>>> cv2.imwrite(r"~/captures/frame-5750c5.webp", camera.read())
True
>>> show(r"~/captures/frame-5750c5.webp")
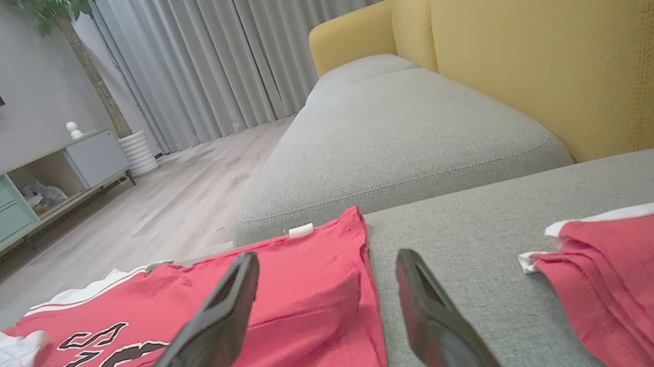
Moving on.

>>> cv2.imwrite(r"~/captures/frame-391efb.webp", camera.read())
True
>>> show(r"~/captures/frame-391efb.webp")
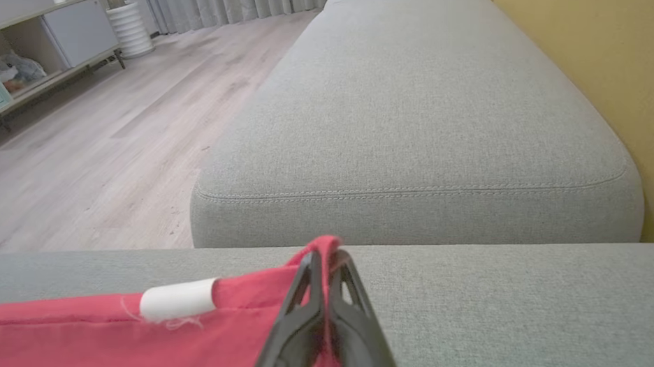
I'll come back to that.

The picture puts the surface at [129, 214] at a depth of 104.4 centimeters.
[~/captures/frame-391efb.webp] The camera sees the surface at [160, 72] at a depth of 238.3 centimeters.
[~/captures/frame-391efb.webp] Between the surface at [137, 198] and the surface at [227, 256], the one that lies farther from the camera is the surface at [137, 198].
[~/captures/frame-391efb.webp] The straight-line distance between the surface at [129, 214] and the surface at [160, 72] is 165.2 centimeters.
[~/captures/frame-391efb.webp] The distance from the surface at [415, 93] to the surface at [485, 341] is 38.1 centimeters.
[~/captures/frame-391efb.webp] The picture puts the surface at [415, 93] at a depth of 49.8 centimeters.
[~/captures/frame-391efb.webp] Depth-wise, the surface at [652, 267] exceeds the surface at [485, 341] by 4.2 centimeters.
